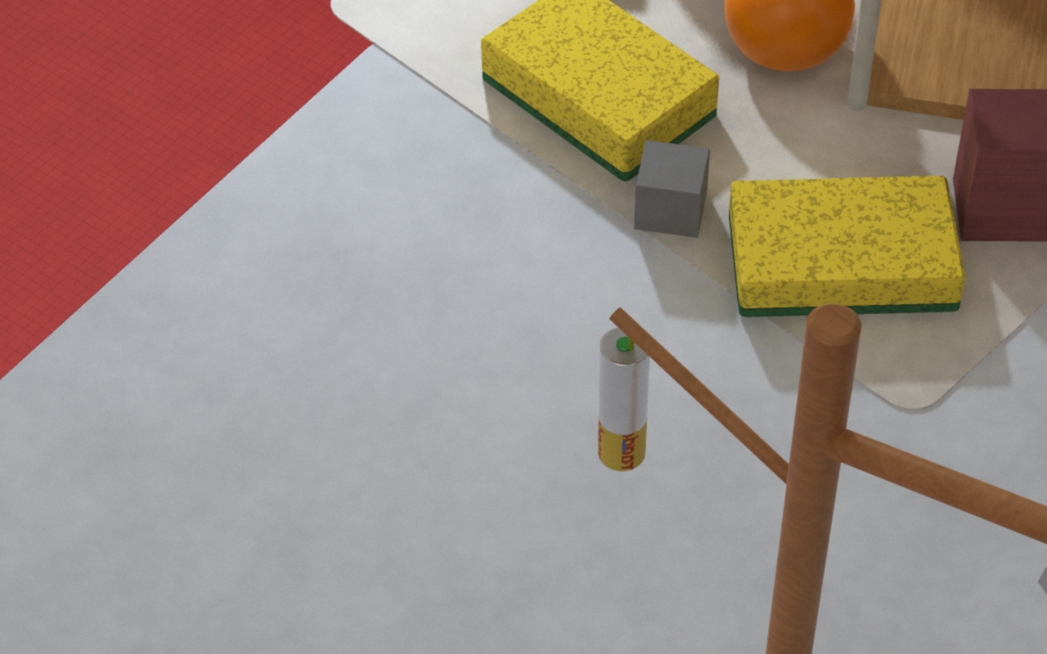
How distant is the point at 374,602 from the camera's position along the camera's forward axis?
1100 mm

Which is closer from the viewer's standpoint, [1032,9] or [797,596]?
[797,596]

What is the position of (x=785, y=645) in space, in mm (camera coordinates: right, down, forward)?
(98, 119, 889)

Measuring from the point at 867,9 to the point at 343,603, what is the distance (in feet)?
1.369

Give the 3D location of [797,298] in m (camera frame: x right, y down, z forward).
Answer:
(0.138, -0.014, 1.192)

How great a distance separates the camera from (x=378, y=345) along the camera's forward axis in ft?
3.928

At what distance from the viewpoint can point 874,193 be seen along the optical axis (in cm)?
122.2

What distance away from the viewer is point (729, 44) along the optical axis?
1.330 meters

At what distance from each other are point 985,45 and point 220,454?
48.3cm

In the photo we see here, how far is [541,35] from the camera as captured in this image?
4.238 ft

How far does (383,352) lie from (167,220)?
128.6 centimetres

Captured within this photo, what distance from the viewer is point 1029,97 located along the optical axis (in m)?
1.204

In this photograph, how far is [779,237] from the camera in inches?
47.37

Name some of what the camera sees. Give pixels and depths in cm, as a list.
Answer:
- sponge (845, 245): 119.9 cm

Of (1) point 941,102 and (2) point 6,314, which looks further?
(2) point 6,314

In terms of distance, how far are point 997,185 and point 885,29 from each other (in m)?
0.157

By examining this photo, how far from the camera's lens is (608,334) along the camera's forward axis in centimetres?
86.0

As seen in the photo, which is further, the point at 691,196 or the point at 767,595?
the point at 691,196
